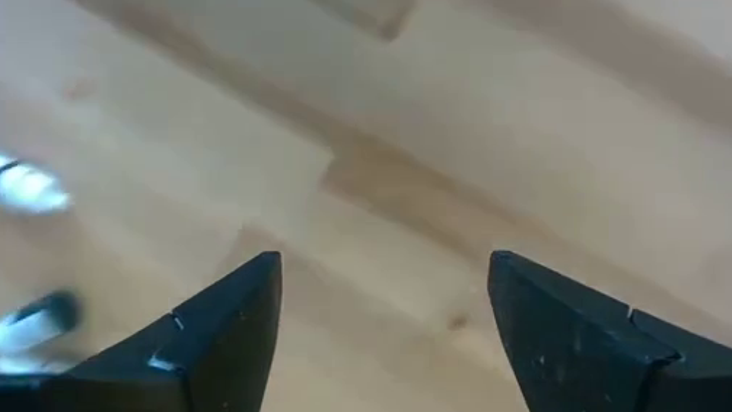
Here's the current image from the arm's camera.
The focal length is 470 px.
**Question:** How far is the spot at (496, 389) from where the picture was taken?
[a] 1.9 inches [b] 7.4 inches [c] 0.9 inches [d] 3.7 inches
**Answer:** [b]

**Question:** Who is nearer to the camera, the spot at (164, 89) or the spot at (697, 118)?
[a] the spot at (697, 118) [b] the spot at (164, 89)
**Answer:** [a]

**Question:** Please report the distance between the lens and the spot at (603, 170).
[a] 6.5 inches [b] 26.2 inches [c] 13.0 inches
**Answer:** [a]

